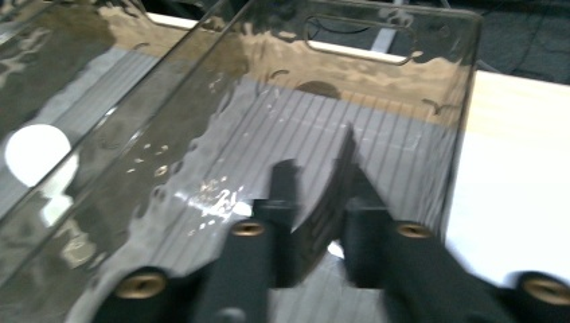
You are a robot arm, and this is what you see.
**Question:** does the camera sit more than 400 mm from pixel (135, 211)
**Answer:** no

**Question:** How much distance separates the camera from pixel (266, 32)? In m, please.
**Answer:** about 0.244 m

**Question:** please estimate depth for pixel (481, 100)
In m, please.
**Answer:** about 0.245 m

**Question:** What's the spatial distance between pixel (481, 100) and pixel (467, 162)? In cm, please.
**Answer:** about 7.5 cm

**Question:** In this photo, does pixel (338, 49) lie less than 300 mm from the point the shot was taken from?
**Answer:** yes

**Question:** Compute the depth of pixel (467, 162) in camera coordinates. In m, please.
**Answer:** about 0.206 m

